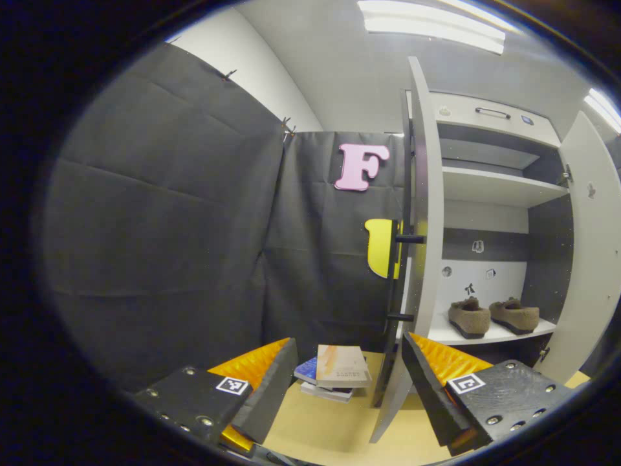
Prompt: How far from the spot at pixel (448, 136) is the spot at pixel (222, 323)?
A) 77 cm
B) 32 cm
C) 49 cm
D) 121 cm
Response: D) 121 cm

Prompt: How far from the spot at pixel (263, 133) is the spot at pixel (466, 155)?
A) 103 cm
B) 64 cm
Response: A) 103 cm

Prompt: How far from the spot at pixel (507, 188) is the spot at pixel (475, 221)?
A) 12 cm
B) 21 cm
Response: B) 21 cm

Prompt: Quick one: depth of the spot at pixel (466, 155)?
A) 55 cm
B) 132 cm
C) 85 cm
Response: A) 55 cm

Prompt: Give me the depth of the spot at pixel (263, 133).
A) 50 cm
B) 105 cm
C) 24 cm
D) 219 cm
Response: B) 105 cm

